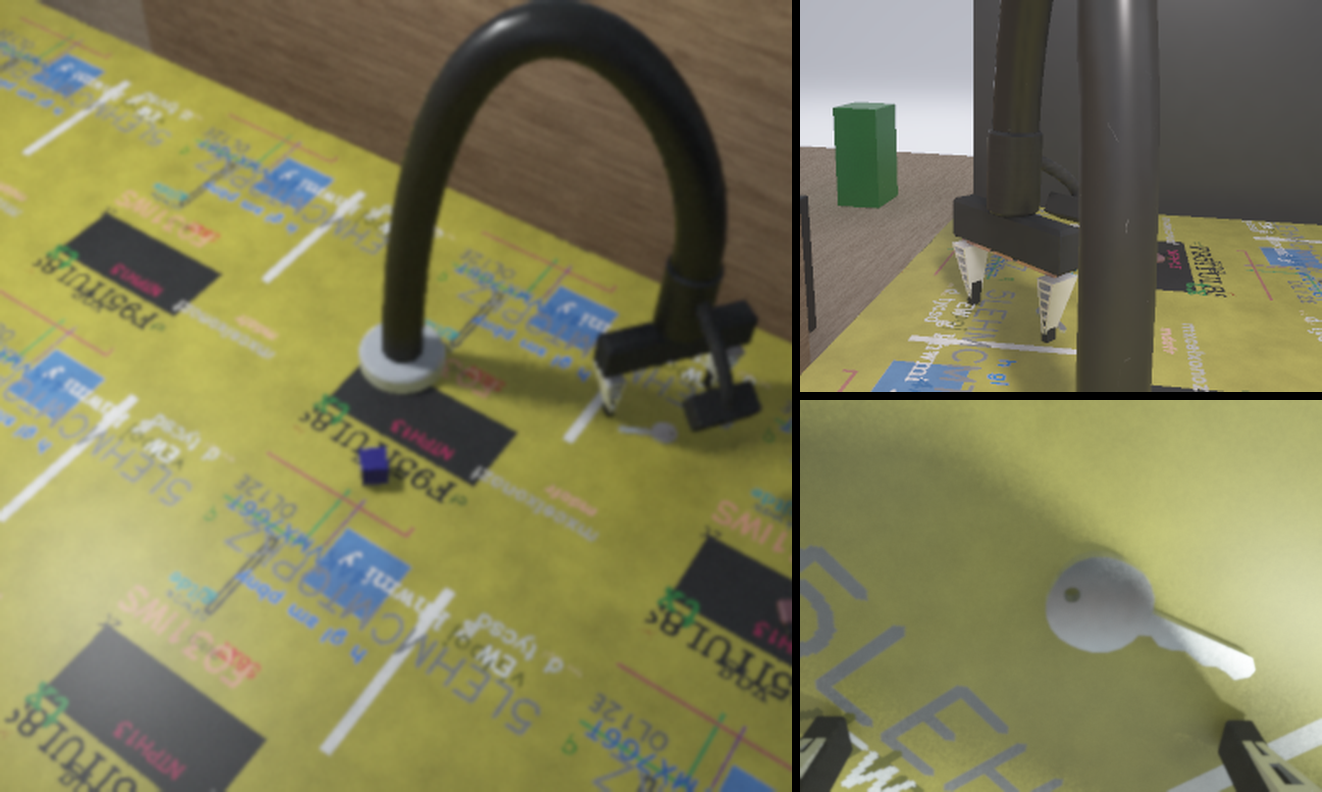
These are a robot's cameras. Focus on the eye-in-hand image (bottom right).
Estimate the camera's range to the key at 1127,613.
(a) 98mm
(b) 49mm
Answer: a
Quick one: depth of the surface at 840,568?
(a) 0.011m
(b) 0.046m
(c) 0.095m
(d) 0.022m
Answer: c
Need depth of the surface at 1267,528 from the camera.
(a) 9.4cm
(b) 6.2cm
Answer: a
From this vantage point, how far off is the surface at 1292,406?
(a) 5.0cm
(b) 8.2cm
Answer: b
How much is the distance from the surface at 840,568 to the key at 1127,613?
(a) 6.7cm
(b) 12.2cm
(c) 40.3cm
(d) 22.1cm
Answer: a
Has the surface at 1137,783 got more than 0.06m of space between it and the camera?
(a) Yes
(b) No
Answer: a
